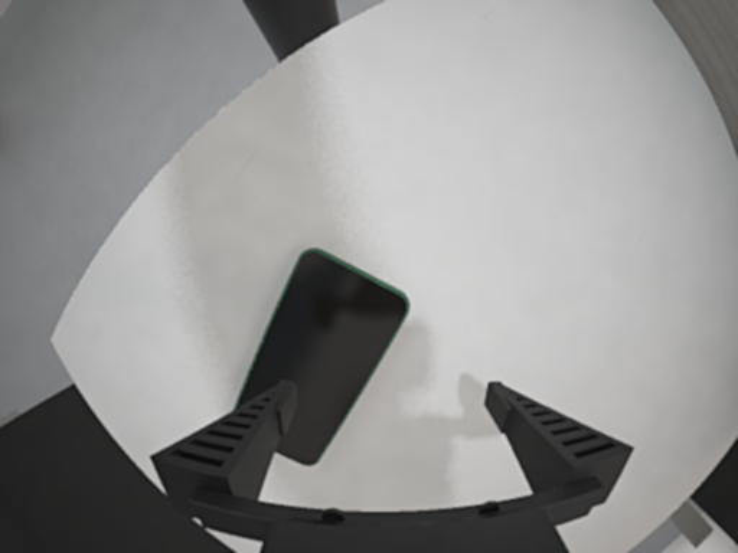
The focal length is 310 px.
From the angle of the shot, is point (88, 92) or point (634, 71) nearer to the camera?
point (634, 71)

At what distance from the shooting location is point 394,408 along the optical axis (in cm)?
18.8

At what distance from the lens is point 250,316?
0.18 m

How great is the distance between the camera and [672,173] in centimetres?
16.0

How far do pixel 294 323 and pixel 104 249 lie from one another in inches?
6.61

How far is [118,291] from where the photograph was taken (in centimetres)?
18.1

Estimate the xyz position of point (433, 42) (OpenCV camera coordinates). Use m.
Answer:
(0.041, -0.149, 0.155)

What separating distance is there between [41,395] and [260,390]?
7.226ft

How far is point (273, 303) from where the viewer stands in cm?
17.9

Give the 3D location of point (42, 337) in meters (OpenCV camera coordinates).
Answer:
(-1.721, 0.323, 0.953)

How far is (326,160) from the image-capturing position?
167 millimetres

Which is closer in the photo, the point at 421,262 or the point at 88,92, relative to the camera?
the point at 421,262

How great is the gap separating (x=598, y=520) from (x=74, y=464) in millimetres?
758

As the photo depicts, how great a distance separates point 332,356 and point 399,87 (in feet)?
0.54

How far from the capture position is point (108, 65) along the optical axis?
771mm

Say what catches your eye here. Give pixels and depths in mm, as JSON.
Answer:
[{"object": "phone", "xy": [325, 347], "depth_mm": 174}]

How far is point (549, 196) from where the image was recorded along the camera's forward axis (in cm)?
16.7

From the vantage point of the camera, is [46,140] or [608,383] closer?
[608,383]
